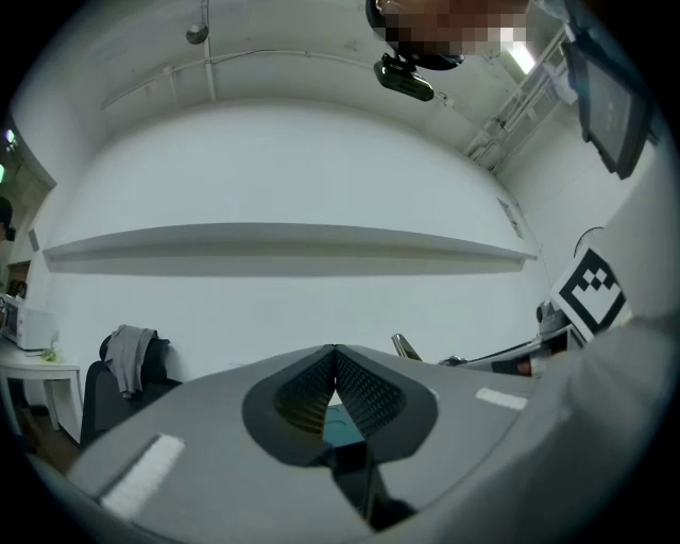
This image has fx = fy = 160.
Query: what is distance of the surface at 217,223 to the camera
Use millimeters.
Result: 494 mm
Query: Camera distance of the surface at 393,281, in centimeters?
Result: 76.9 cm
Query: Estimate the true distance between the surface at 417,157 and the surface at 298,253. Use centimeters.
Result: 120.3 cm
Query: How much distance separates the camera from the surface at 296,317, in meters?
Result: 0.610 m
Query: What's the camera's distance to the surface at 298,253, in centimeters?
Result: 70.2 cm
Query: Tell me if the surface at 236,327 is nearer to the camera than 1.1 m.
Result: yes
